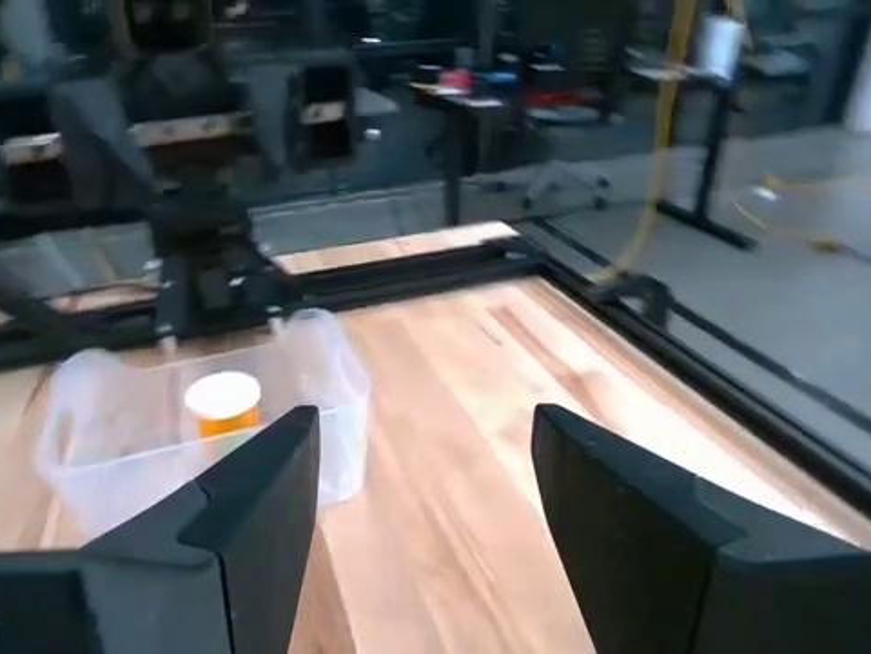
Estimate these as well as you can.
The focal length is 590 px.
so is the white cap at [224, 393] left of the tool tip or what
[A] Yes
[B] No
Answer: [A]
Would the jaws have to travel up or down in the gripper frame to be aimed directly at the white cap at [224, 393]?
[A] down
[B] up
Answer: [A]
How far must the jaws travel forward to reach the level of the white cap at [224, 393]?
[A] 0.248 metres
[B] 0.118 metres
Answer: [A]
